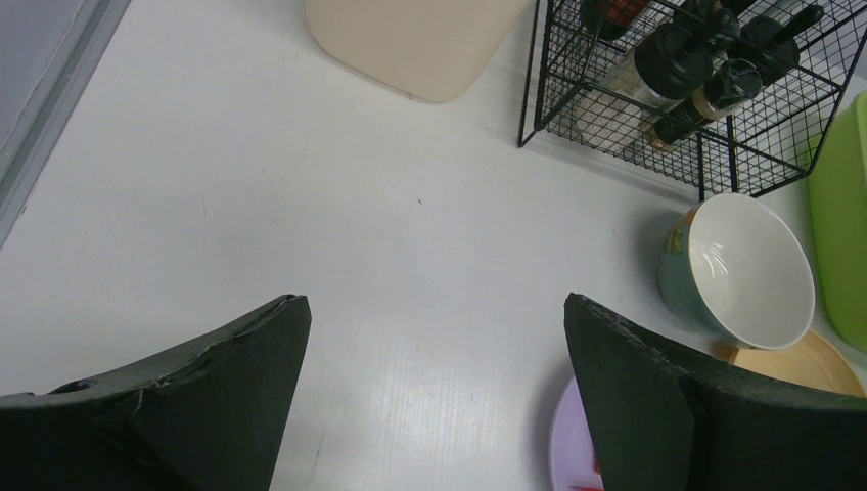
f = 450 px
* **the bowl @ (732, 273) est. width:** 14.6 centimeters
